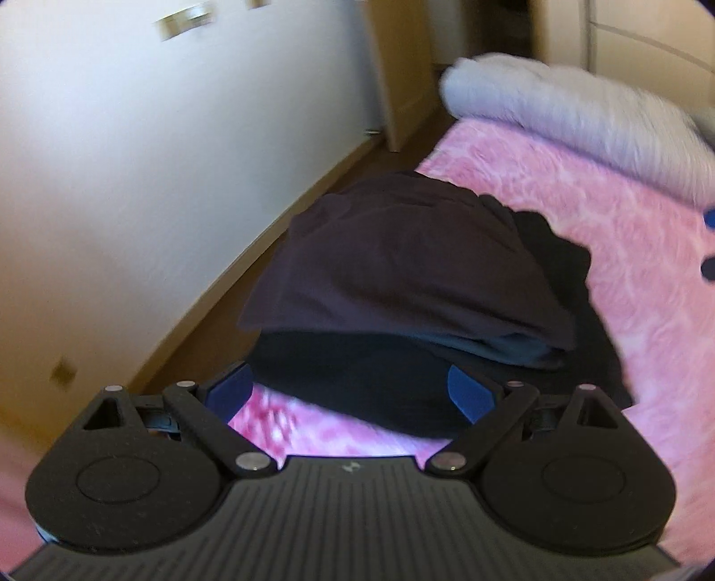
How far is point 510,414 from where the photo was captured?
3.05 inches

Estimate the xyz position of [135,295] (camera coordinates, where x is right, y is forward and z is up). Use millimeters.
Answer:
(-795, 1014, -16)

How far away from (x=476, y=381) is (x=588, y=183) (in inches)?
25.28

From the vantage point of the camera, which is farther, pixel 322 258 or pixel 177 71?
pixel 177 71

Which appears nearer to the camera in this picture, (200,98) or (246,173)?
(200,98)

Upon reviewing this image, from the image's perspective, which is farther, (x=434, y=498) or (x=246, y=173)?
(x=246, y=173)

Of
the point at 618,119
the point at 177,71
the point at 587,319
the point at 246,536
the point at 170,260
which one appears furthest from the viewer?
the point at 170,260

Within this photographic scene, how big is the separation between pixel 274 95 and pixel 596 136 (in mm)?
1194

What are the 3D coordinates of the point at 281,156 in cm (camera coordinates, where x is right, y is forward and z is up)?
(-32.7, 135.8, 58.8)

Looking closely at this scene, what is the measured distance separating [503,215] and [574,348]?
0.780ft

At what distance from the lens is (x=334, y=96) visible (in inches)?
57.09

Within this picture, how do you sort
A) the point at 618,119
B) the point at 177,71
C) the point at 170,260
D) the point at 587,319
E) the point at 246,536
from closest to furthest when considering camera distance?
1. the point at 246,536
2. the point at 587,319
3. the point at 618,119
4. the point at 177,71
5. the point at 170,260

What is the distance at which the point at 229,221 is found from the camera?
127.0 centimetres

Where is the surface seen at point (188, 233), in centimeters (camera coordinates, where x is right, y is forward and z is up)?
(-62.8, 113.1, 21.6)

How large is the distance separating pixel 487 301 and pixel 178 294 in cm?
117.8

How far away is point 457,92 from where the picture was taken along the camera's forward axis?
71.0 cm

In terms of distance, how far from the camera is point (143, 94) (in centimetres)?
77.2

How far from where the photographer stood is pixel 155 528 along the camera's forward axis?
0.037 m

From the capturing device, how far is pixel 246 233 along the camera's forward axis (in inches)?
53.59

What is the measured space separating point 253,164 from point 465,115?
0.877m

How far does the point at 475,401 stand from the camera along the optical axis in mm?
111

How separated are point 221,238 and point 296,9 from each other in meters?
1.074

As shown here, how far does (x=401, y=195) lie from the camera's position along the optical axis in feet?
1.688
